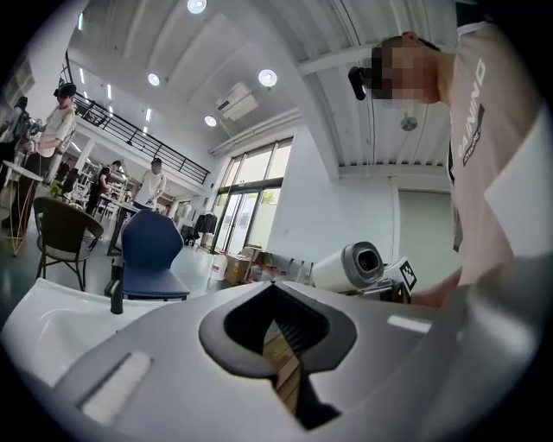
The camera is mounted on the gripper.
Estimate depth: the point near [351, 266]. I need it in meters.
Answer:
0.15
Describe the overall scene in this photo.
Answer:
A wide fisheye view shows a bright indoor space with white walls, a high ceiling with round lights, and an upper level with a dark railing. A person in a light pinkish top stands close by on the right near a white cylindrical object, while other people stand around tables and chairs on the left. The grey body and dark jaws of the gripper fill the bottom of the view.
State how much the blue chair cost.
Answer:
I can't tell the chair's price from the photo.
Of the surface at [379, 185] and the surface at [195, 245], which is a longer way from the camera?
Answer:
surface at [195, 245]
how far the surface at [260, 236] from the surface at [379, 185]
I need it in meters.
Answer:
2.88
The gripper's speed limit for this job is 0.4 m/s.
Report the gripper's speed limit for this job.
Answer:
0.4 m/s
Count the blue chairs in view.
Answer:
One blue chair
